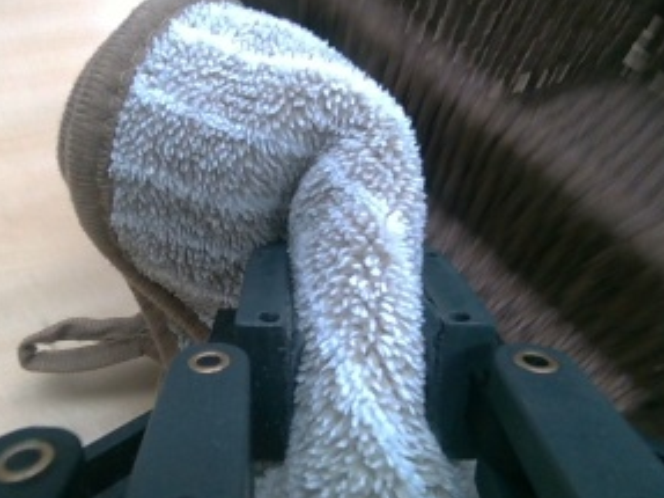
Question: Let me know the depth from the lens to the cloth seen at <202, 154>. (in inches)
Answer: 3.6 in or so.

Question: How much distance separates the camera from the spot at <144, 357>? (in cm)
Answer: Its depth is about 17.8 cm.

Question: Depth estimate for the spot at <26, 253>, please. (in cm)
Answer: Roughly 19.4 cm.

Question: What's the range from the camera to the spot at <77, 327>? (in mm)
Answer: It's 169 mm away.

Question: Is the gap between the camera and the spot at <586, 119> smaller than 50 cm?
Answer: Yes.

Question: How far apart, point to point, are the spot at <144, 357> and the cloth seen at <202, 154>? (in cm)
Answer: roughly 11.3 cm

